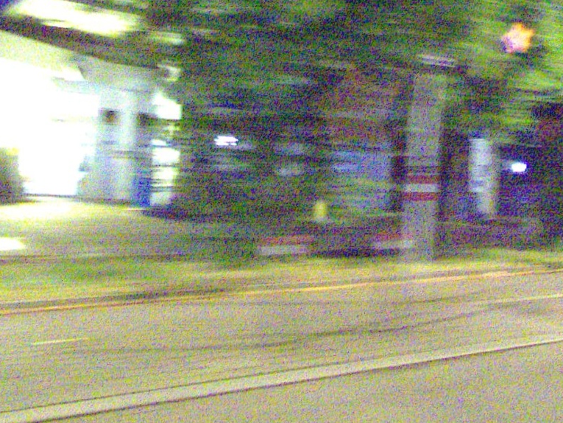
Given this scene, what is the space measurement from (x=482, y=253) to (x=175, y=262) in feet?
16.3

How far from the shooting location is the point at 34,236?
1143 cm

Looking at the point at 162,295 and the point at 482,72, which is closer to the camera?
the point at 162,295

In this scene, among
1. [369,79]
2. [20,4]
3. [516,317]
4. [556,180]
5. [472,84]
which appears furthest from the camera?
[20,4]

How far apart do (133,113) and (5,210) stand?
27.5ft

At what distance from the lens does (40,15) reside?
711 inches

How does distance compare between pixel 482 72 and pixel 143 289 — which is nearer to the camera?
pixel 143 289

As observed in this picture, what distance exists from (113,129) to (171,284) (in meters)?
14.6

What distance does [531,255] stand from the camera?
11.6 meters

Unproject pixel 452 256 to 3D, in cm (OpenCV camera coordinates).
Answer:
(251, 62, 1105)

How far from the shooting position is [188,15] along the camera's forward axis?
9315 millimetres

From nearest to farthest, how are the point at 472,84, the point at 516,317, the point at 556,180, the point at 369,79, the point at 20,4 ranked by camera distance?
the point at 516,317 < the point at 472,84 < the point at 369,79 < the point at 556,180 < the point at 20,4

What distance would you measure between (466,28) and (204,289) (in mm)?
3827

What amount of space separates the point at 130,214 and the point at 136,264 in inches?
276

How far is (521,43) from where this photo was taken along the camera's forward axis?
873cm

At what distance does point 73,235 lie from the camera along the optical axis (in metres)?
12.0

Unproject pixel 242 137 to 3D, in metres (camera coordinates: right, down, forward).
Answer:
(-0.54, -0.97, 9.79)

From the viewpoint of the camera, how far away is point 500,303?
811 cm

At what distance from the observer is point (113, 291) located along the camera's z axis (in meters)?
7.53

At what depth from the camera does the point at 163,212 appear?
16.0 m

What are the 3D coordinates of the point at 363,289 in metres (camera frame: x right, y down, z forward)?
(0.92, 0.86, 8.54)

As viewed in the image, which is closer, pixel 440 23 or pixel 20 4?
pixel 440 23

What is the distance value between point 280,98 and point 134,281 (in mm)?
2815
